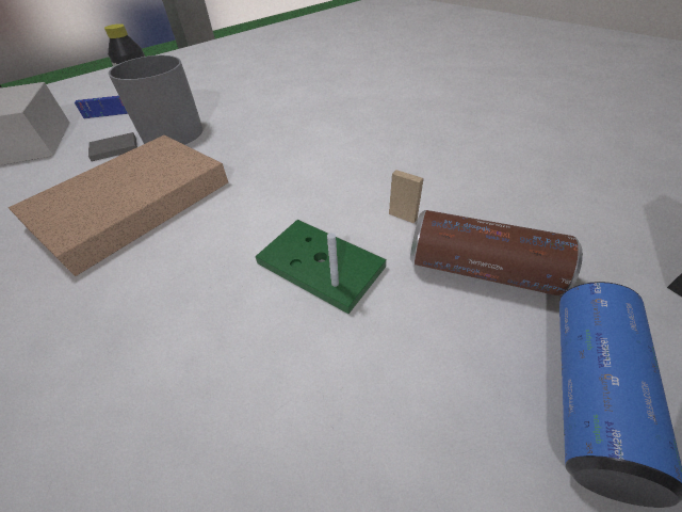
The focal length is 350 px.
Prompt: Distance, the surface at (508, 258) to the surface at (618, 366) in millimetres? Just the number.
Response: 105

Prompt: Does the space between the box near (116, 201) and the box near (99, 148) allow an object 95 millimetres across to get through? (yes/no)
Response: no

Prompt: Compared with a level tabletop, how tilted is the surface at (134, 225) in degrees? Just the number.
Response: 90

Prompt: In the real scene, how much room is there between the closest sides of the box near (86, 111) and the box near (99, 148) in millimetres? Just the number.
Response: 100

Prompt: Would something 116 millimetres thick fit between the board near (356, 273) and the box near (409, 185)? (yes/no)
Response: no

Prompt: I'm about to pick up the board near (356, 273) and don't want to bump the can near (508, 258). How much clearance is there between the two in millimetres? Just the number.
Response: 22

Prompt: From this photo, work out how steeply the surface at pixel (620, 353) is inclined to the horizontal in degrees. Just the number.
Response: 11

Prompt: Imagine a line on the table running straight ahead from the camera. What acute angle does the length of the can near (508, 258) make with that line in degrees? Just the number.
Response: 69

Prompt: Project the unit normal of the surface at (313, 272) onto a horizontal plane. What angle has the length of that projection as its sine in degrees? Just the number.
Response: 0

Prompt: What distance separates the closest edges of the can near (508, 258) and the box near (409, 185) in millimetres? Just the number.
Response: 24

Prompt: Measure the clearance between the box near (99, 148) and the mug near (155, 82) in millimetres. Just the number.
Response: 8

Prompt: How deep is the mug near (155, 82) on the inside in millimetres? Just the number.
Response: 97

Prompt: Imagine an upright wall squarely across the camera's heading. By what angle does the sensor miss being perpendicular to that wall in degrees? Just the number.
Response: 43

